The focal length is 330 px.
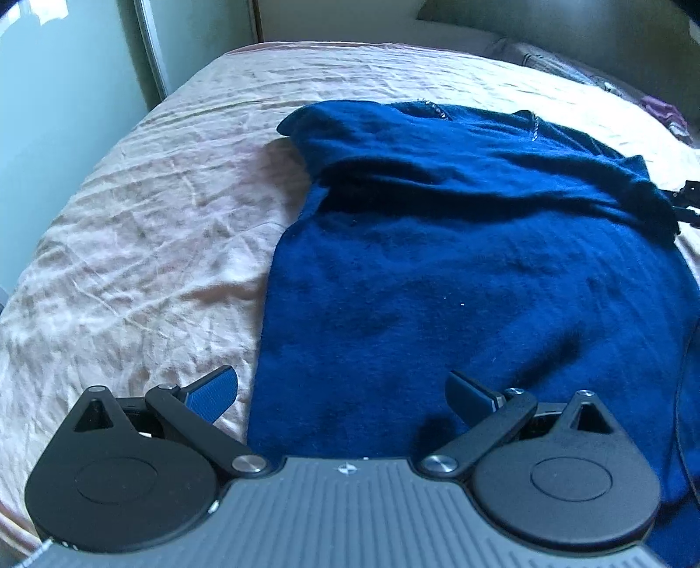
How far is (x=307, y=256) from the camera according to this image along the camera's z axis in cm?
20.3

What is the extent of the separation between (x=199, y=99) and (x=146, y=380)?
1.395 ft

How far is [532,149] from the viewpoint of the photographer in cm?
27.4

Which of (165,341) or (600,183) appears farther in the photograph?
(600,183)

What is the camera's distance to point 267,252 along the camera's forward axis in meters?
0.210

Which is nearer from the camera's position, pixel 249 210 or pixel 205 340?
pixel 205 340

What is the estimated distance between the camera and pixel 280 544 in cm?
3.8

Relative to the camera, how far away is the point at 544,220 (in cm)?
22.4

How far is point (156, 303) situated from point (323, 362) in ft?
0.378

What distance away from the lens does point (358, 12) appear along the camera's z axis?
1047 millimetres

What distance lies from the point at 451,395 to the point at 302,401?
2.75 inches

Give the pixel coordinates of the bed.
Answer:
(131, 219)

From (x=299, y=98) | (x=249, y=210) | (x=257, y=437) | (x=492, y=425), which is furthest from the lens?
(x=299, y=98)

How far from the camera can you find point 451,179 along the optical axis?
23.1 cm

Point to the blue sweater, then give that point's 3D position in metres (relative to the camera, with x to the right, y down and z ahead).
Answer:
(460, 262), at (0.073, -0.019, 0.197)

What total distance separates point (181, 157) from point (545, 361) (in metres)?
0.361

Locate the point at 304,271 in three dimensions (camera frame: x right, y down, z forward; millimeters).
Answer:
(-24, -13, 195)

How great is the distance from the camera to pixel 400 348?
166 mm

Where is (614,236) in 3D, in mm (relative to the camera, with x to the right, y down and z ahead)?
(246, -51, 217)
